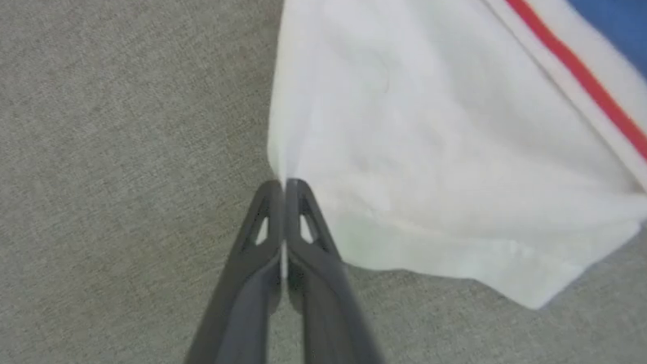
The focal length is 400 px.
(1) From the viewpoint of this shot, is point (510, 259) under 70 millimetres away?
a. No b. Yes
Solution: a
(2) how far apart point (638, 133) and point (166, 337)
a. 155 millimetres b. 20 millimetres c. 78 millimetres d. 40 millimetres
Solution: a
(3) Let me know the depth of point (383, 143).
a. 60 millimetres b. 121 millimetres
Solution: b
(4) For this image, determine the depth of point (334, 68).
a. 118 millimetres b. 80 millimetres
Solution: a
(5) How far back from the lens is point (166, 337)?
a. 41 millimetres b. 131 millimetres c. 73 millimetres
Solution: b
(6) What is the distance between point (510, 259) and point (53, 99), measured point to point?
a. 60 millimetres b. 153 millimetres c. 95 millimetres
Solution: b
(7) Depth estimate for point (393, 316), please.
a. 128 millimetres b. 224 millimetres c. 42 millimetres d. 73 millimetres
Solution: a
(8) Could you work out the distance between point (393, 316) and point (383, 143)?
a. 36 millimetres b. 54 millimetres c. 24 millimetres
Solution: b
